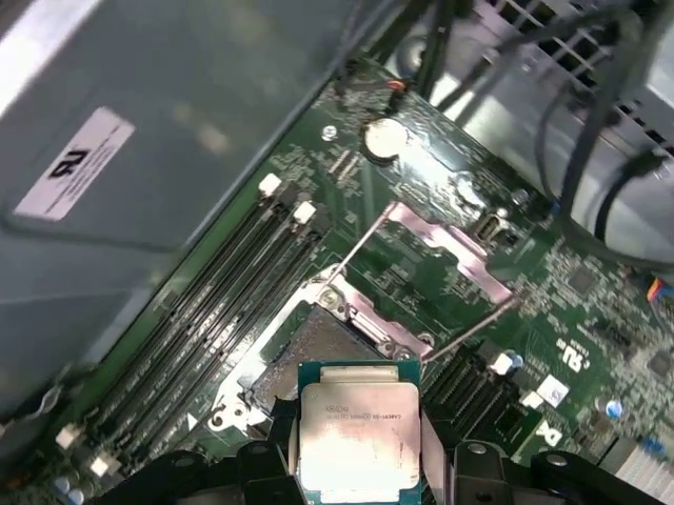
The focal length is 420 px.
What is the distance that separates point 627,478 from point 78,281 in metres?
0.256

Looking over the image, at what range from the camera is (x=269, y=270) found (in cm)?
20.6

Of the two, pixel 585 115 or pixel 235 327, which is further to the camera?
pixel 585 115

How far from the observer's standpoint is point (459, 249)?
0.687 ft

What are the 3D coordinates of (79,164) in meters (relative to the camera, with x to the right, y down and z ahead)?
(-0.060, -0.022, 0.098)

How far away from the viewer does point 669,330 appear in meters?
0.211

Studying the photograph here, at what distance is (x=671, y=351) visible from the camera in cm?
21.1

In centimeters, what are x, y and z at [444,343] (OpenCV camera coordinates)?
(5.5, 4.3, 20.9)

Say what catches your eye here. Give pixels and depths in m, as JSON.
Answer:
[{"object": "socket", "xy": [316, 352], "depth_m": 0.204}]

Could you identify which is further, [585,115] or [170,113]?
[585,115]

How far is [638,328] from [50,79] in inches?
10.12

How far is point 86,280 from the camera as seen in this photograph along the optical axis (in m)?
0.141

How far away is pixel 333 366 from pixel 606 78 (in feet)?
0.457

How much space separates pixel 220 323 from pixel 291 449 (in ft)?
0.329

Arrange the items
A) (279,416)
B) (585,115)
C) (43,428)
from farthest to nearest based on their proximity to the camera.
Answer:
(585,115) → (43,428) → (279,416)

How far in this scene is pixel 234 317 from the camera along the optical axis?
0.206 meters

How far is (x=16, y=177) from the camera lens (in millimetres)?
84

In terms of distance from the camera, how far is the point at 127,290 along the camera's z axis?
0.590 ft
